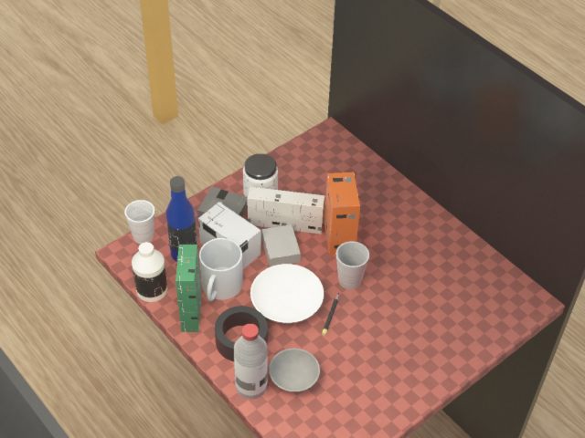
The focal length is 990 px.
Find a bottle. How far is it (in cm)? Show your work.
Location: (180, 217)
Edges: (166, 219), (194, 217)
Size in pixels = sqrt((194 - 166)^2 + (219 - 217)^2) = 28 px
Real size: about 5.7 cm
Distance from the camera = focal length * real size / size in pixels = 990 * 5.7 / 28 = 201.5 cm
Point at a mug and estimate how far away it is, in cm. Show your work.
Location: (221, 259)
Edges: (220, 238), (222, 299)
Size in pixels = sqrt((222 - 220)^2 + (299 - 238)^2) = 61 px
Real size: about 13.0 cm
Distance from the camera = focal length * real size / size in pixels = 990 * 13.0 / 61 = 211.0 cm
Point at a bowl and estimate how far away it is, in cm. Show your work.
Location: (287, 293)
Edges: (250, 293), (323, 293)
Size in pixels = 323 - 250 = 73 px
Real size: about 15.3 cm
Distance from the camera = focal length * real size / size in pixels = 990 * 15.3 / 73 = 207.5 cm
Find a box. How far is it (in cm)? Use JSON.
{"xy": [188, 287], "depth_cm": 194.1}
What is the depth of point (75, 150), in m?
3.444
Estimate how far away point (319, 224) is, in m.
2.216
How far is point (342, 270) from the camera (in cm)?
208.9
